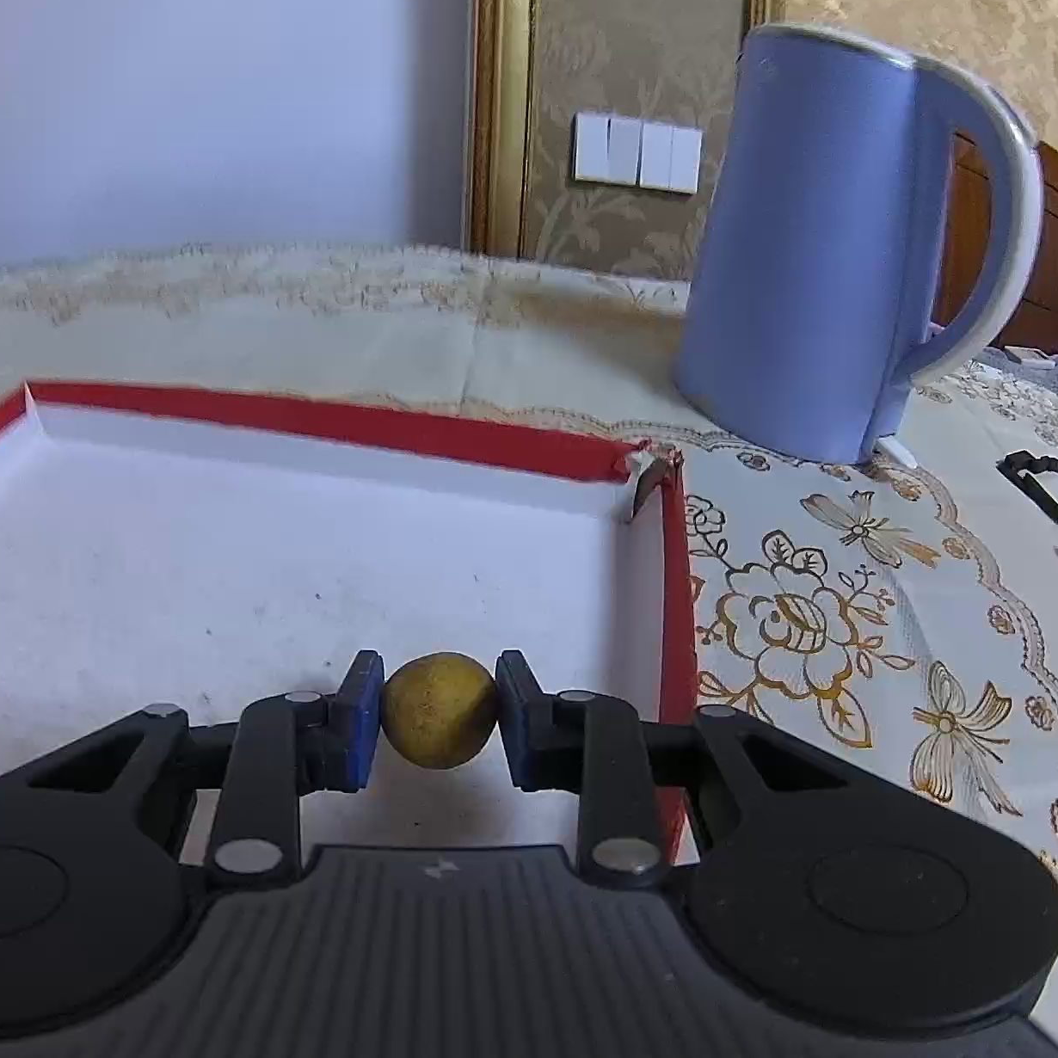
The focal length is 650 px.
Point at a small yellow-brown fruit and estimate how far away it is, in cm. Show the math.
Pixel: (439, 710)
Edges: (440, 652), (440, 770)
Size in the image = 770 − 652 = 118 px
True size ≈ 2.4 cm
Distance from the camera = focal length × true size ÷ size in the image = 650 × 2.4 ÷ 118 = 13.2 cm
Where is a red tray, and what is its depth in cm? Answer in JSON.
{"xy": [309, 418], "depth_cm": 26.7}
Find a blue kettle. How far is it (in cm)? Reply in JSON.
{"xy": [825, 242], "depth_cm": 25.1}
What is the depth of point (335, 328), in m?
0.421
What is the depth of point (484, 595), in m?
0.225
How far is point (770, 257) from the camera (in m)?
0.275
